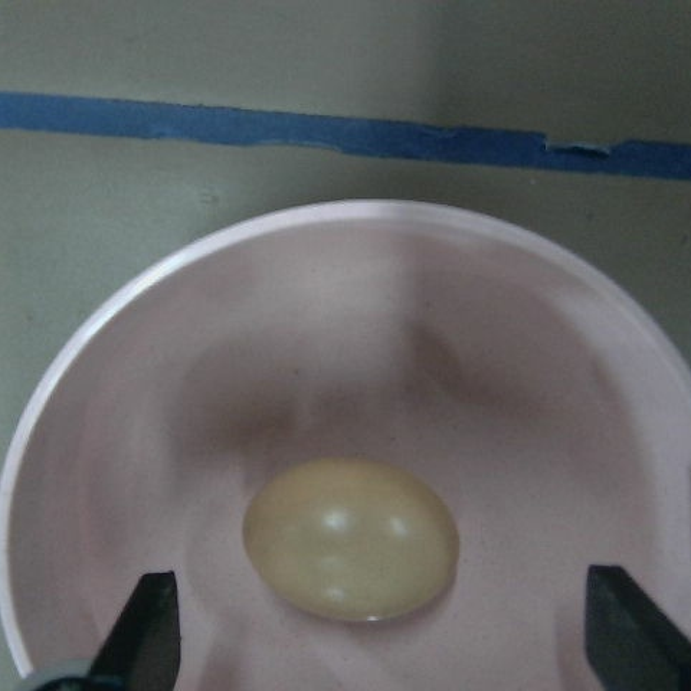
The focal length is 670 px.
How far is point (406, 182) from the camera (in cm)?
18.8
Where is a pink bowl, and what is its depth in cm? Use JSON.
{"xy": [431, 339], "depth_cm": 18.5}
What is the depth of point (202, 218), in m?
0.19
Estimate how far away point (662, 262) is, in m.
0.19
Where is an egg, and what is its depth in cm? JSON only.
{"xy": [347, 536], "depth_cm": 16.4}
